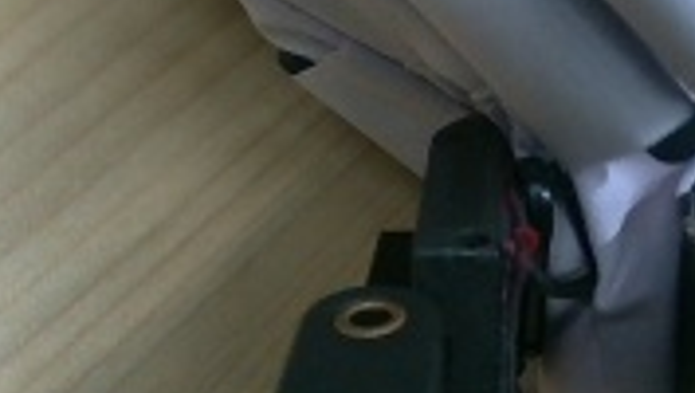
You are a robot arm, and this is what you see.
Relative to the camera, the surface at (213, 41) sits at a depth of 140 mm.
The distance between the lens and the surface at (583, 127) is 78 mm.
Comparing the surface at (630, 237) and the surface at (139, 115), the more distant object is the surface at (139, 115).
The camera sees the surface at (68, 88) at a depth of 133 mm.
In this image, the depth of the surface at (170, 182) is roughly 131 mm.
